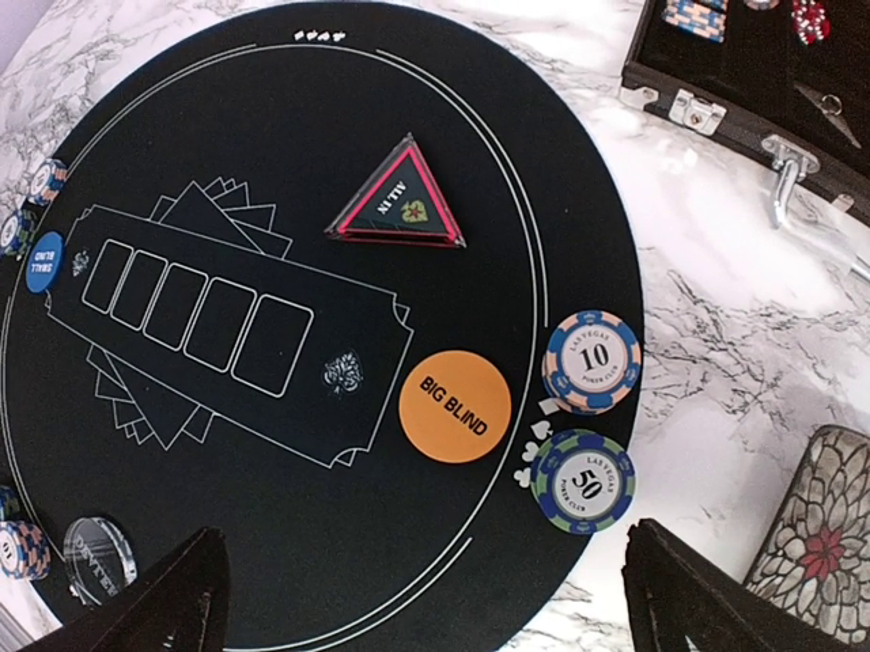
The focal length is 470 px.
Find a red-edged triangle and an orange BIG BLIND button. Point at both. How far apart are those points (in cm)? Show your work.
Red-edged triangle: at (400, 207), depth ≈ 22.6 cm
Orange BIG BLIND button: at (454, 401), depth ≈ 20.1 cm
Difference across the image ≈ 9.4 cm
Depth difference = 22.6 - 20.1 = 2.5 cm
Distance = √(difference across the image² + depth difference²) = √(9.4² + 2.5²) = 9.7 cm
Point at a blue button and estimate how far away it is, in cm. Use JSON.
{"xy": [46, 257], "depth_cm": 27.2}
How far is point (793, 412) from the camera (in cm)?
17.6
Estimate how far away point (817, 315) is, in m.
0.183
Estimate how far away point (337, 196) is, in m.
0.239
